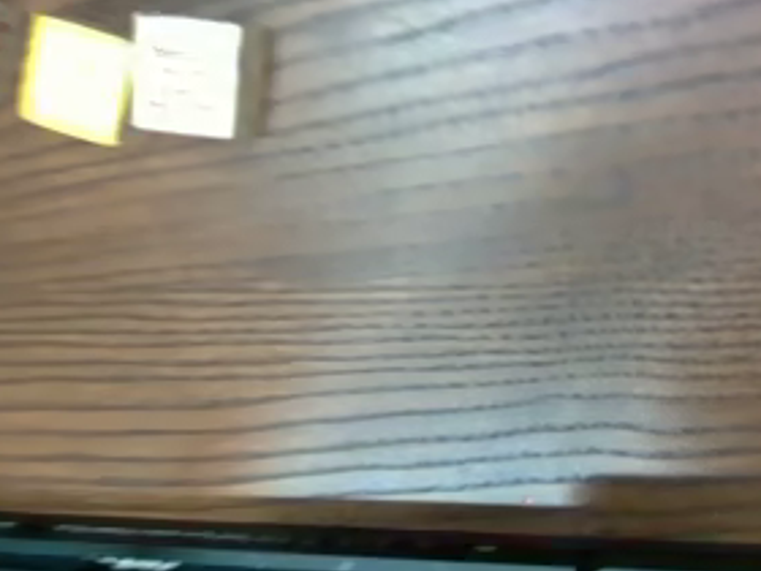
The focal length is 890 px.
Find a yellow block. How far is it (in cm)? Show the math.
Position in the image: (77, 58)
Edges: (63, 132), (87, 29)
Size in pixels = √((87 - 63)² + (132 - 29)²) = 106 px
True size ≈ 2.9 cm
Distance = focal length × true size / size in pixels = 890 × 2.9 / 106 = 24.3 cm
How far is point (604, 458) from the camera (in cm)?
27.4
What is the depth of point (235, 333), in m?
0.294
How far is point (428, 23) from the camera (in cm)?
25.0
